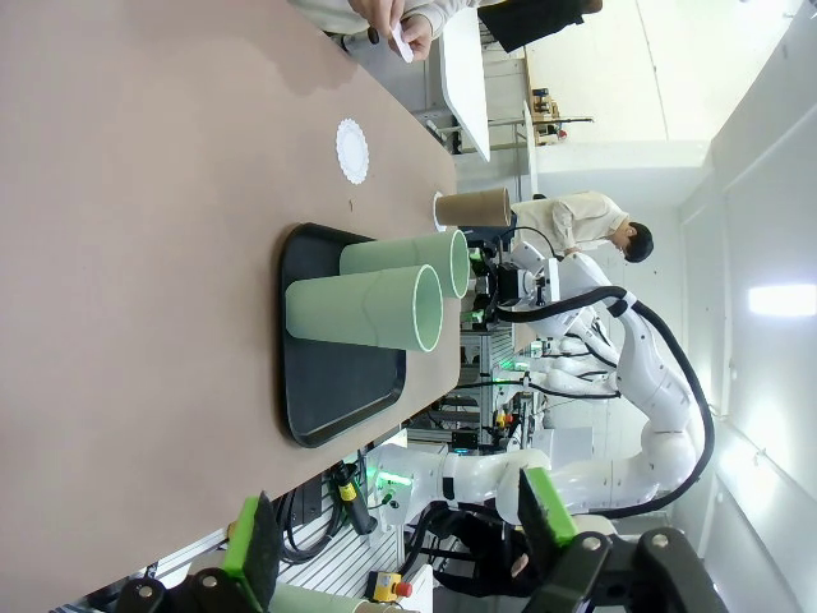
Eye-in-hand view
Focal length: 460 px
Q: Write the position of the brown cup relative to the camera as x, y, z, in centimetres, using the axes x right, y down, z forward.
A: (16.0, -23.9, 97.2)
